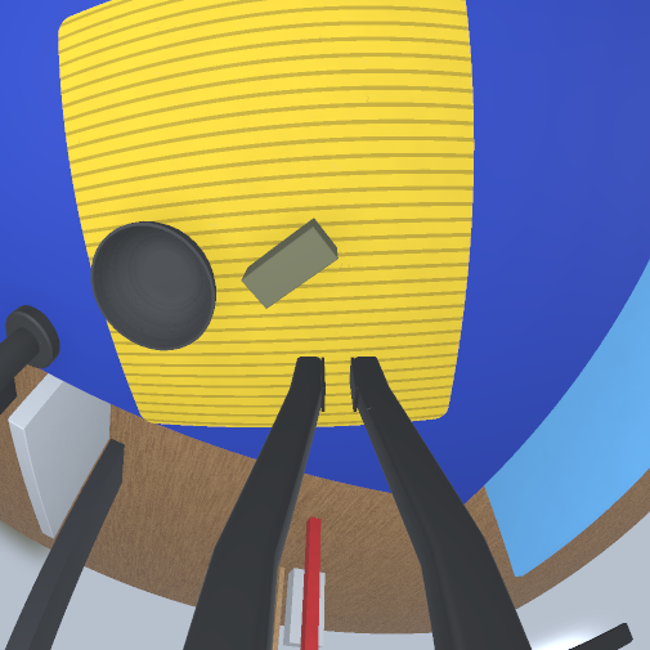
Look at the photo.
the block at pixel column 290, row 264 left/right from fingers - left: 30 mm
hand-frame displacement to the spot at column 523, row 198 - right: 205 mm / up: 41 mm / forward: 218 mm
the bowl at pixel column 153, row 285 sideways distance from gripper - left: 180 mm
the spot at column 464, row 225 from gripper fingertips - 259 mm
